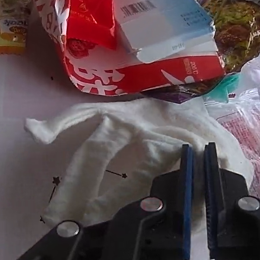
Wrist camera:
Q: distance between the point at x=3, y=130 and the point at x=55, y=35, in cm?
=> 7.1 cm.
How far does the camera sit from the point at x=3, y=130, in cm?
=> 16.4 cm.
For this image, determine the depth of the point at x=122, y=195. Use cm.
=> 12.5 cm.
